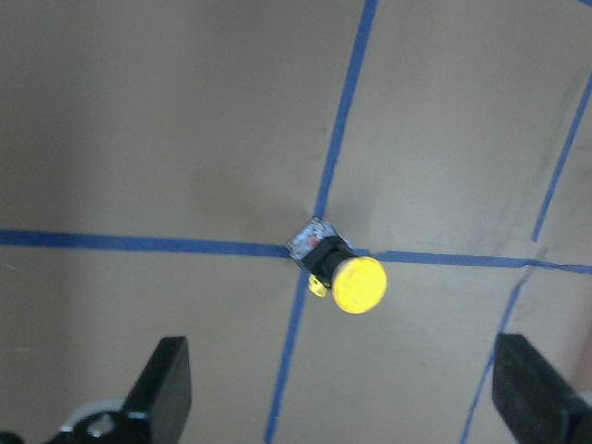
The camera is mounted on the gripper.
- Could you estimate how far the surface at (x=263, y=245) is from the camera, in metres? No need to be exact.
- Maybe 0.37 m.
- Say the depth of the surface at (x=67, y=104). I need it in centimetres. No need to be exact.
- It's 29 cm away.
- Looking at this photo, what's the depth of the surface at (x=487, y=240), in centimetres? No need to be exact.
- Looks like 47 cm.
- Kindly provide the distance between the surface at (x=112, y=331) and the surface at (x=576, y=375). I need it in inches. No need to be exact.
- Straight line: 22 in.
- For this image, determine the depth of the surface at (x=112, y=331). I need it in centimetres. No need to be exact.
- The depth is 35 cm.
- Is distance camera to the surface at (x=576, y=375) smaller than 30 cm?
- No.
